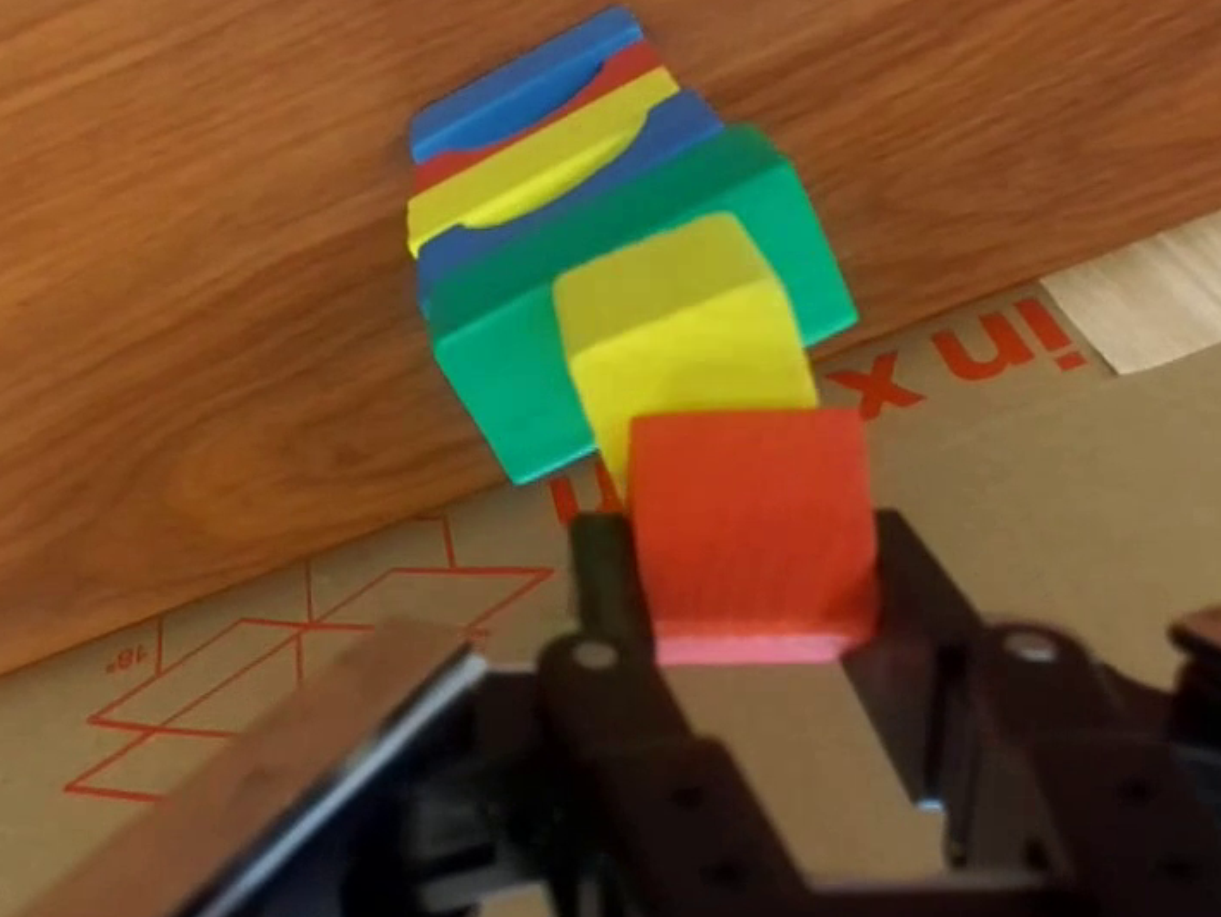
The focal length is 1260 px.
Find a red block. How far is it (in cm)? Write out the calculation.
Location: (750, 477)
Endpoints: (748, 411), (757, 662)
Apparent span = sqrt((757 - 748)**2 + (662 - 411)**2) = 251 px
Actual span ~ 3.3 cm
Distance = focal length * actual span / apparent span = 1260 * 3.3 / 251 = 16.6 cm
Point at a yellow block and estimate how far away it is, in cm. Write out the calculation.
Location: (673, 308)
Endpoints: (575, 388), (787, 297)
Apparent span = sqrt((787 - 575)**2 + (388 - 297)**2) = 231 px
Actual span ~ 3.0 cm
Distance = focal length * actual span / apparent span = 1260 * 3.0 / 231 = 16.4 cm
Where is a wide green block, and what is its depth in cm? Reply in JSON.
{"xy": [490, 308], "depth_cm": 19.9}
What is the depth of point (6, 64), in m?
0.305
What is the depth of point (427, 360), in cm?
35.7
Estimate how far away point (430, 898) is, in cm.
12.1
